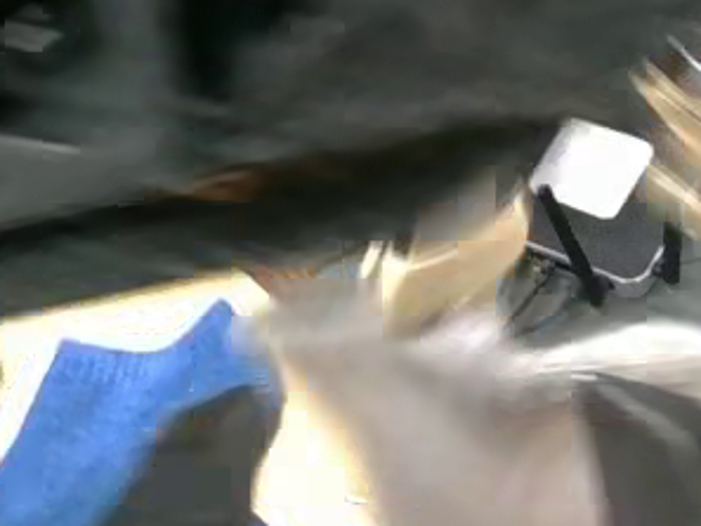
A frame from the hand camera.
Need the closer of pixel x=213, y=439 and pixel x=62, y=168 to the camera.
Pixel x=62, y=168.
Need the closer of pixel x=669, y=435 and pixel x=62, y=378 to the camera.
Pixel x=669, y=435.
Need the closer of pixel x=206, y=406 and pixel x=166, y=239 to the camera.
Pixel x=166, y=239.
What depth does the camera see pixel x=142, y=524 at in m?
0.07 m.
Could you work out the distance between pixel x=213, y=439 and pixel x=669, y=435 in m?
0.04 m.
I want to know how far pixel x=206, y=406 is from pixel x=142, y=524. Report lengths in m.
0.02 m.
